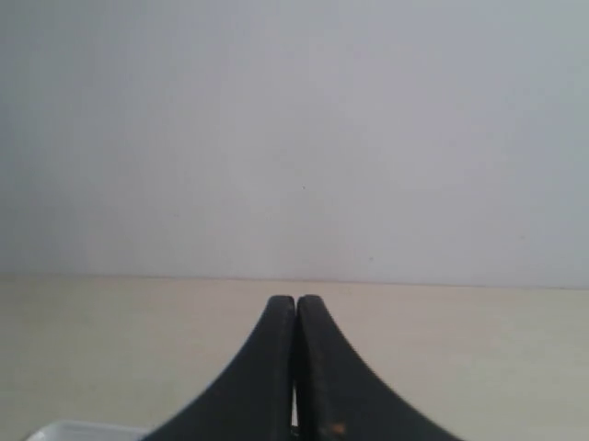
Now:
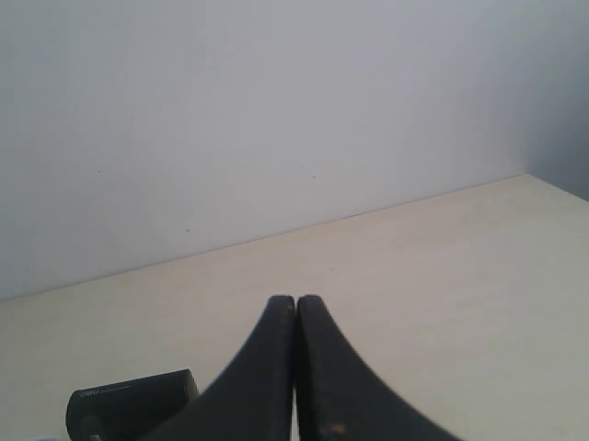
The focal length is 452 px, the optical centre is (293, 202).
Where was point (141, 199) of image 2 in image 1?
[343, 220]
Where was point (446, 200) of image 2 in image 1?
out of view
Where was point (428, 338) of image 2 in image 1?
out of view
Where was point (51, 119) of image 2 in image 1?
[284, 137]
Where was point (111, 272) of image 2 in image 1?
[301, 276]
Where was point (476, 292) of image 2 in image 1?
out of view
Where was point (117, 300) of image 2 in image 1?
hidden
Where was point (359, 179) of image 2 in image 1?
[585, 250]
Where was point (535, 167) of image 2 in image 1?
out of view
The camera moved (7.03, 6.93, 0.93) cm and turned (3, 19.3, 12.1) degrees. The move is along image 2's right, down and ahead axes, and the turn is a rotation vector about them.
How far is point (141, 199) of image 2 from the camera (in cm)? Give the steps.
Match in image 1: (343, 220)
Lens distortion: small
Corrected for the turn = (343, 220) rotated by (-3, -19.3, -12.1) degrees = (195, 250)
Parallax in x = 195 - 141 = 54 px
Pixels from centre = 195 - 293 = -98 px
Depth = (focal length * move right - pixels from centre * move ahead) / parallax = (452 * 7.03 - (-98) * 0.93) / 54 = (3177.56 - (-91.14)) / 54 = 3268.7 / 54 = 60.5 cm
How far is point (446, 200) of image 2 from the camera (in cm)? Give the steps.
Match in image 1: out of view, so can't triangulate
Depth ≈ 66.7 cm
